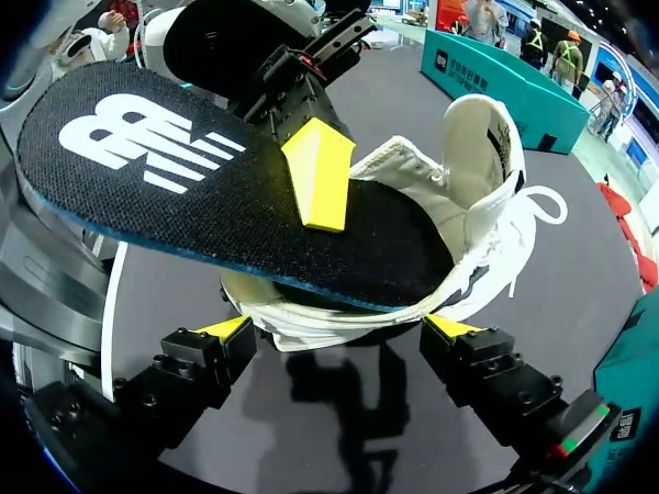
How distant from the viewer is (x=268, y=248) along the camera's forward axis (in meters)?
0.07

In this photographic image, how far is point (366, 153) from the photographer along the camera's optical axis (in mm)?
298

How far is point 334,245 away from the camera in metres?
0.09

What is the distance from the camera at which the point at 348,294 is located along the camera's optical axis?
3.13 inches

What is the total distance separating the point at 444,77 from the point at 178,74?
544mm

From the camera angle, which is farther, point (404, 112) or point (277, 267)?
point (404, 112)

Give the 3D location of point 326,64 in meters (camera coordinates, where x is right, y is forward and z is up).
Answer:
(-0.002, 0.102, 0.103)

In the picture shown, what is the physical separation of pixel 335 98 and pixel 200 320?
1.429 feet

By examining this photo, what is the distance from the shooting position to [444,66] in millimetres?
364

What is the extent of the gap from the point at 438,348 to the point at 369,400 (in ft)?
0.36

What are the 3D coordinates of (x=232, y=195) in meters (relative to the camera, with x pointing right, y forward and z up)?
(-0.028, 0.061, 0.014)

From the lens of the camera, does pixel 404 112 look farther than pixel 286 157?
Yes

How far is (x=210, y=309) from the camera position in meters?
0.20

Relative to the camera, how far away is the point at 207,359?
0.209ft

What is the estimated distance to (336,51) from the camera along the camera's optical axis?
3.68 inches

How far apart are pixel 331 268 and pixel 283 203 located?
0.03 m

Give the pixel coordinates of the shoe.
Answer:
(476, 160)

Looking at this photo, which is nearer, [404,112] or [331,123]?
[331,123]

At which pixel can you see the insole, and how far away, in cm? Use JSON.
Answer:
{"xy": [178, 191], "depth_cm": 4.8}
